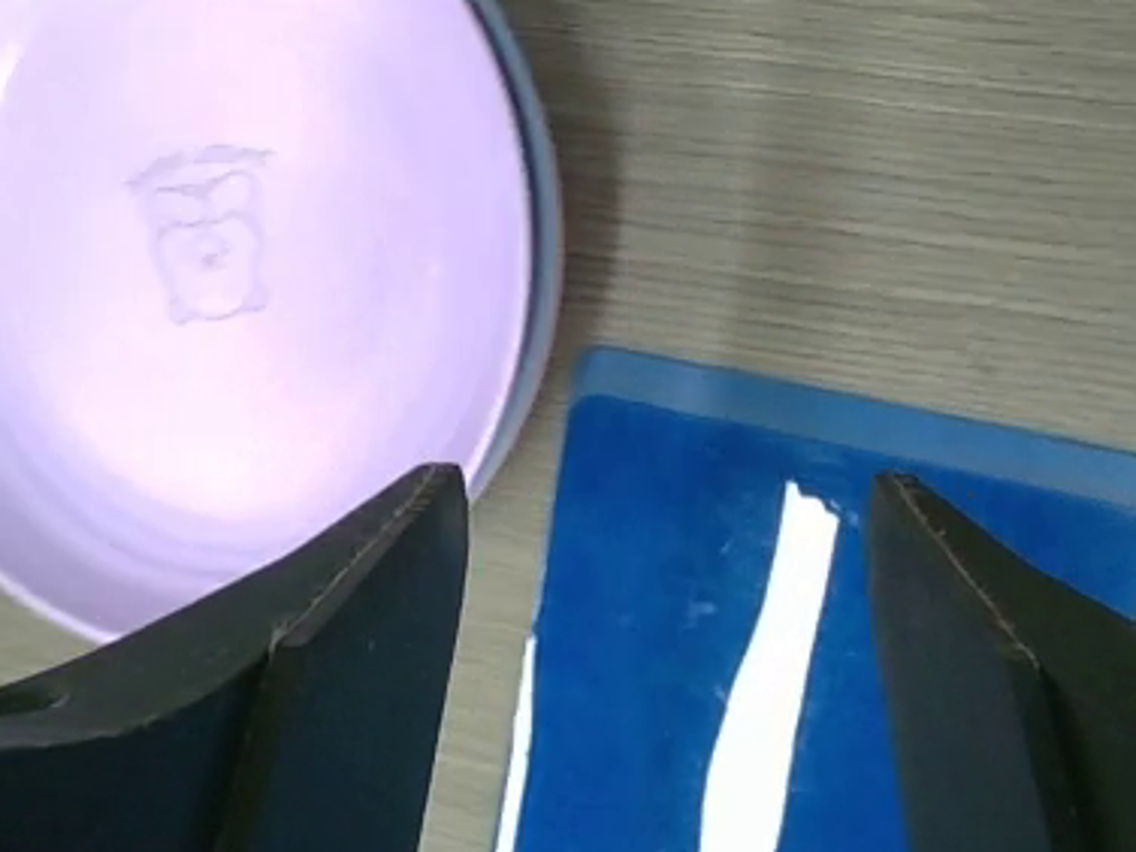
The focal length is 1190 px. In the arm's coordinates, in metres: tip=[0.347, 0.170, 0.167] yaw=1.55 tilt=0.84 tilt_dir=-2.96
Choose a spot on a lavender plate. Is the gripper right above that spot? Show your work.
Lavender plate: pixel (182, 219)
Spot straight below the gripper: (801, 394)
Offset right in the picture ≈ -0.162 m
Offset up in the picture ≈ 0.044 m
Picture right, in the arm's axes = (cos(yaw), sin(yaw)) = (cos(1.55), sin(1.55)) = (0.021, 1.000)
Picture up, in the arm's axes = (-sin(yaw), cos(yaw)) = (-1.000, 0.021)
Move = offset right · picture right + offset up · picture up = -0.162 · (0.021, 1.000) + 0.044 · (-1.000, 0.021) = (-0.047, -0.161) m
Goal = tip + move = (0.347, 0.170) + (-0.047, -0.161) = (0.300, 0.009) m
Length of the move = √((-0.047)² + (-0.161)²) = 0.168 m
Lined up (within 0.02 m)? 0.168 ≥ 0.02, so no
